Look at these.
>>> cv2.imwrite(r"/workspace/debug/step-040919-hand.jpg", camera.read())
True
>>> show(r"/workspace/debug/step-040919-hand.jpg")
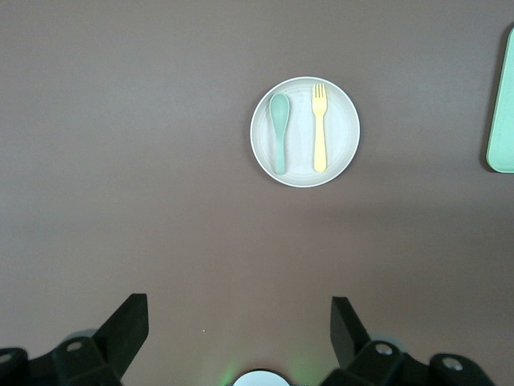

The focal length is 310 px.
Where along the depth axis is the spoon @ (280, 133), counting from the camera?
58.1 cm

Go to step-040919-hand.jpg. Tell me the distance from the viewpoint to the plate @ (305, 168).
60.7 cm

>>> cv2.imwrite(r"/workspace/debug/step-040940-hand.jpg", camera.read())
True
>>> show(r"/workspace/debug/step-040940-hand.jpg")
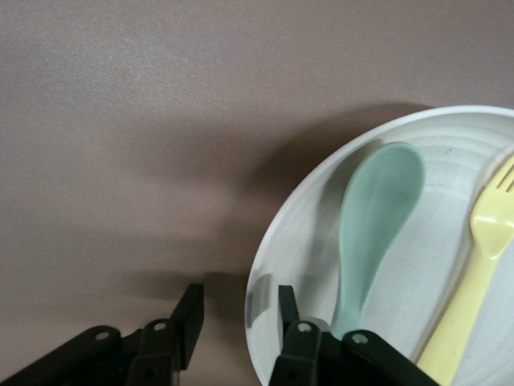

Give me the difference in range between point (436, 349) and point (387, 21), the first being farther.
4.1 cm

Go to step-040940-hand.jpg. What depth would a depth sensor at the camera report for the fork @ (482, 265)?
17.5 cm

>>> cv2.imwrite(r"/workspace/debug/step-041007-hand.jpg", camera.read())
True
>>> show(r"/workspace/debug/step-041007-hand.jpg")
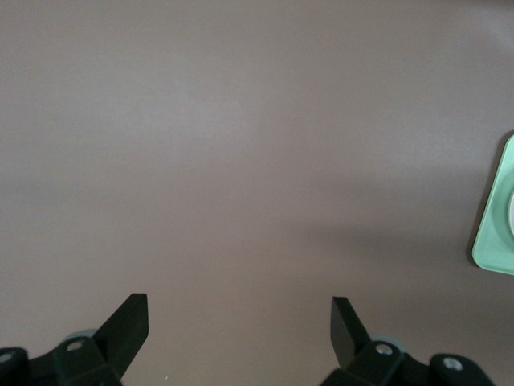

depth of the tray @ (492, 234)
58.1 cm

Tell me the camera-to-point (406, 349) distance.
63.0 cm

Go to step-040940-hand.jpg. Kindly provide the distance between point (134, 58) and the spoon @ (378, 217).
13.8 cm

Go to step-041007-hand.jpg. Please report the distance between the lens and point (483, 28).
53.5 cm

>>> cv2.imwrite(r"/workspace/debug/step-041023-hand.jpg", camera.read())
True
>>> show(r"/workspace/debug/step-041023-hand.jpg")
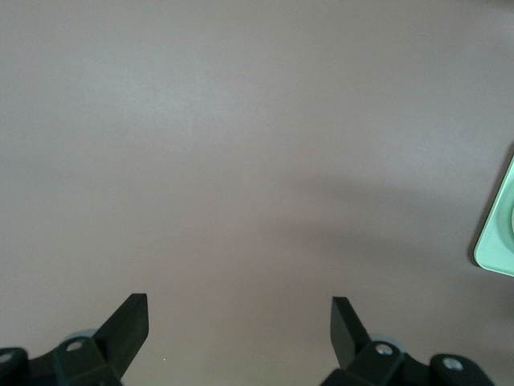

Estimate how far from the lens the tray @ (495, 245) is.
60.3 cm

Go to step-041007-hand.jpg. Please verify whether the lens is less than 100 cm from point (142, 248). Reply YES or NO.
YES

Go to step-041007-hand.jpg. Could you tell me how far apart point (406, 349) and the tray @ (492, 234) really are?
28.3 cm

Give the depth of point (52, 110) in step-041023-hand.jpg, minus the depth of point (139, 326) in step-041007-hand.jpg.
44.2 cm

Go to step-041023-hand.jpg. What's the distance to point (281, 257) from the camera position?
62.3 cm

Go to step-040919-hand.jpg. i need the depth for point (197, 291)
67.8 cm

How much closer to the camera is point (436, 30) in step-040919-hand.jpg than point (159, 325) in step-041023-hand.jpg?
11.5 cm

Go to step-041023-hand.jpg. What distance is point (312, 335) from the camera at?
65.2 cm

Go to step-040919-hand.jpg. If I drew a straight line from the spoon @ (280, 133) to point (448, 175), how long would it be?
33.5 cm

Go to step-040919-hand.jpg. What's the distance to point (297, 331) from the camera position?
68.5 cm

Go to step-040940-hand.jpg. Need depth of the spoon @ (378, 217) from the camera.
15.6 cm

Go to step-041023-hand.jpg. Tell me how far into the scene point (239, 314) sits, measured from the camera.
64.8 cm

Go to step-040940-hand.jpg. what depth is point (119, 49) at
13.8 cm

